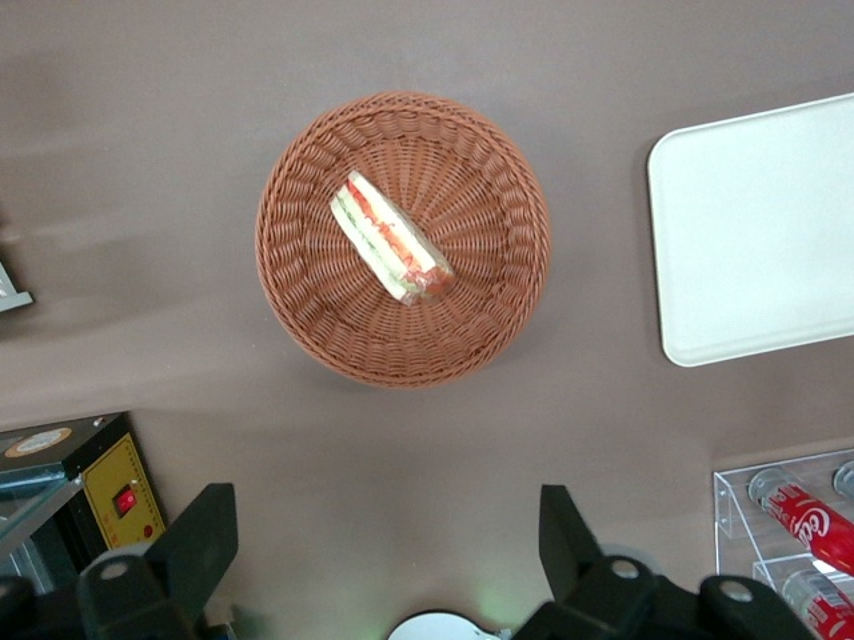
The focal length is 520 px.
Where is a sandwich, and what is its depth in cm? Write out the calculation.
Location: (390, 242)
Opposite edges: (364, 261), (408, 220)
Apparent size = sqrt((408 - 364)**2 + (261 - 220)**2) = 60 px
Physical size ~ 5.5 cm
Depth = focal length * physical size / apparent size = 520 * 5.5 / 60 = 47.7 cm
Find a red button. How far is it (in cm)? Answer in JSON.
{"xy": [126, 503], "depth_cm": 58.4}
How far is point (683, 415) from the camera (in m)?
0.63
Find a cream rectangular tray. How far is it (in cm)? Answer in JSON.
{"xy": [761, 227], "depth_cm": 56.9}
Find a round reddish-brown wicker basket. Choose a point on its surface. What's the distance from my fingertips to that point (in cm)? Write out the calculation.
Where the fingertips would meet: at (392, 492), depth ~ 16.3 cm
Round reddish-brown wicker basket: at (307, 282), depth ~ 56.0 cm
Forward = object depth - fingertip depth = 56.0 - 16.3 = 39.7 cm
Right of the fingertips ~ -12.1 cm
Down from the fingertips ~ -10.1 cm
Total distance = sqrt(forward**2 + right**2 + down**2) = sqrt(39.7**2 + (-12.1)**2 + (-10.1)**2) = 42.7 cm
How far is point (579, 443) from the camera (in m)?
0.64
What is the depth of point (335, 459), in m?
0.64
